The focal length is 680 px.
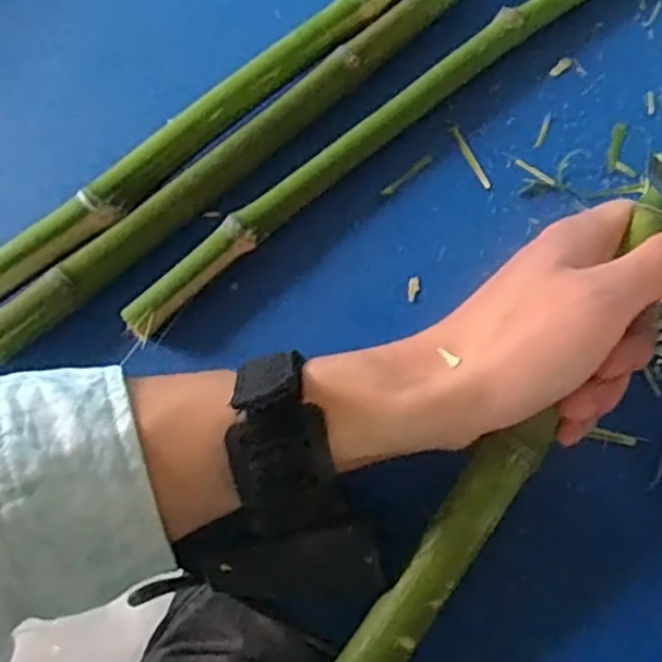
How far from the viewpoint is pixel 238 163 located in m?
0.348

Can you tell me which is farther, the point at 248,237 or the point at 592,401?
the point at 248,237

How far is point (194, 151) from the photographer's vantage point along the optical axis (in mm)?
349

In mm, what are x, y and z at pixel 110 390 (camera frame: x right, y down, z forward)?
(-80, 21, 265)

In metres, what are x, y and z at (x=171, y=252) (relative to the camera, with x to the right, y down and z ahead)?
(-0.076, -0.039, 0.343)

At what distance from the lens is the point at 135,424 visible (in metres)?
0.256

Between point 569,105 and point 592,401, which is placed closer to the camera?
point 592,401

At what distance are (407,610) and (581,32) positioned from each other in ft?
1.046

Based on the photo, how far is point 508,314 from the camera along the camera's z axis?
0.791ft

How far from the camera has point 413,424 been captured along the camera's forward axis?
0.804 feet

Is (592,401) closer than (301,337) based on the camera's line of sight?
Yes

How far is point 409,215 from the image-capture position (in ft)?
1.141

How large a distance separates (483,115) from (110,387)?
0.233 metres

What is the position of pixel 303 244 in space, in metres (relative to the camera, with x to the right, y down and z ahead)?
(-0.013, -0.044, 0.345)

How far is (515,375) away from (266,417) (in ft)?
0.295

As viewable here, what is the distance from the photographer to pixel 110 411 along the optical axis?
0.256 metres

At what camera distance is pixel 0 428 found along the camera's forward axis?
251mm

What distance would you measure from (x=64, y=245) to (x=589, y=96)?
0.283 m

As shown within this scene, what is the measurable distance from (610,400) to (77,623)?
1.103 meters

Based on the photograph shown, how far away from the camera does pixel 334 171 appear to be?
1.134ft

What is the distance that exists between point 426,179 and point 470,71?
6.7 centimetres

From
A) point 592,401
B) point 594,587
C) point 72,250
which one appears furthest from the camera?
point 72,250

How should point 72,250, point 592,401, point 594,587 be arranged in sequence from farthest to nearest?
point 72,250 → point 594,587 → point 592,401
